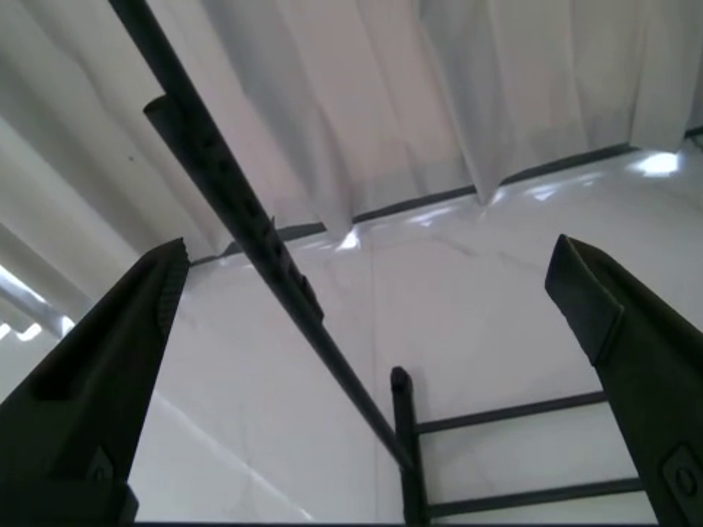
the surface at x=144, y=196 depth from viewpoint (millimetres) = 1268
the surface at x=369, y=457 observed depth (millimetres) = 879
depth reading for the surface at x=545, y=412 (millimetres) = 830
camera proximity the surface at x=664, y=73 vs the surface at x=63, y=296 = surface at x=664, y=73
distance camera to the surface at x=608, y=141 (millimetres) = 1164
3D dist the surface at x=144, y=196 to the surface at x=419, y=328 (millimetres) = 814
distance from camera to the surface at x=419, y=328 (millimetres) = 1036
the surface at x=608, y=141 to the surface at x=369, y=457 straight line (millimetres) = 920
